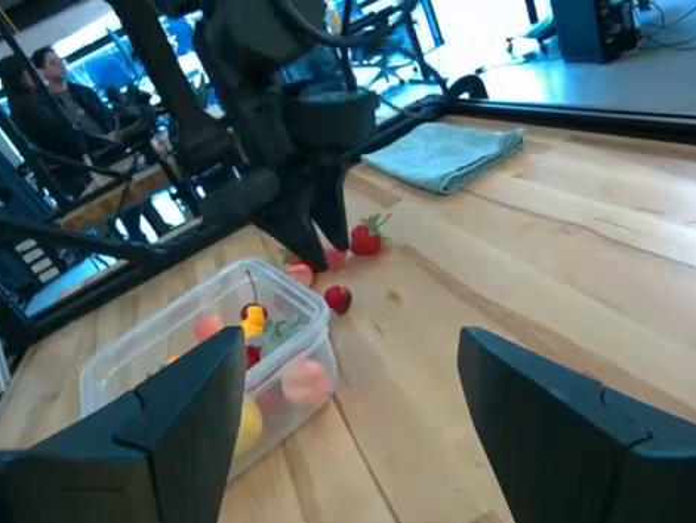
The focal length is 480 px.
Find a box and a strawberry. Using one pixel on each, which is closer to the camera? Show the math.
Box: at (251, 282), depth ~ 41.6 cm
Strawberry: at (369, 239), depth ~ 47.2 cm
Depths: 41.6 < 47.2
Closer to the camera: box
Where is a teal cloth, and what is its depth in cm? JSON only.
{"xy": [437, 157], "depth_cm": 59.5}
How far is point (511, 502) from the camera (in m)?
0.09
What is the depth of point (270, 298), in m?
0.39
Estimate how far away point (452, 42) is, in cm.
383.3
